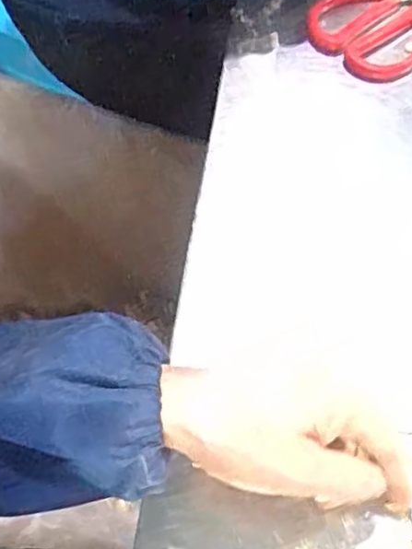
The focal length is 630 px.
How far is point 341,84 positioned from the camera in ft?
1.57

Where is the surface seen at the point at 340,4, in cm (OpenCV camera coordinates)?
(10.7, -21.4, 51.2)

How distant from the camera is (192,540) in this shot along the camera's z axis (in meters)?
0.33

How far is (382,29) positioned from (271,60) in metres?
0.09

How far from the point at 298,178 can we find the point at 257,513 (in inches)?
9.27

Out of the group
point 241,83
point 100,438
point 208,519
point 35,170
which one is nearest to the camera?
point 100,438

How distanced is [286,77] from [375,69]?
68 mm

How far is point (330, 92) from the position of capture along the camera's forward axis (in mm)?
476

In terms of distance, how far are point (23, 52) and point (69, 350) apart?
73.2 cm

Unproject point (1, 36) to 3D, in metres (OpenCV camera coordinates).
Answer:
(-0.274, -0.319, 0.886)

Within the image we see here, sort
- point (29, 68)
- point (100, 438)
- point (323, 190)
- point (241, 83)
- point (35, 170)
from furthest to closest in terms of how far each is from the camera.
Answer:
point (29, 68), point (35, 170), point (241, 83), point (323, 190), point (100, 438)

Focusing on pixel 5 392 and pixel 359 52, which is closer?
pixel 5 392

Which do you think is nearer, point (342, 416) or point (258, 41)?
point (342, 416)

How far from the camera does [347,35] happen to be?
1.625 ft

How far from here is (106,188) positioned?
682mm

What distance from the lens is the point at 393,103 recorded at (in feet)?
1.53

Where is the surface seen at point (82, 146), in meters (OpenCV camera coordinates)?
(-0.124, -0.127, 0.652)

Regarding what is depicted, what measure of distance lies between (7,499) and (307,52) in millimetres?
381

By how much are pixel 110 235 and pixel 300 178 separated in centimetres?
32.5

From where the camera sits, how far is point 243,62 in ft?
1.65

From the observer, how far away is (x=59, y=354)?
0.922 feet

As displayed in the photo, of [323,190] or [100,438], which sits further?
[323,190]

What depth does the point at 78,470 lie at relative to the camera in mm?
266
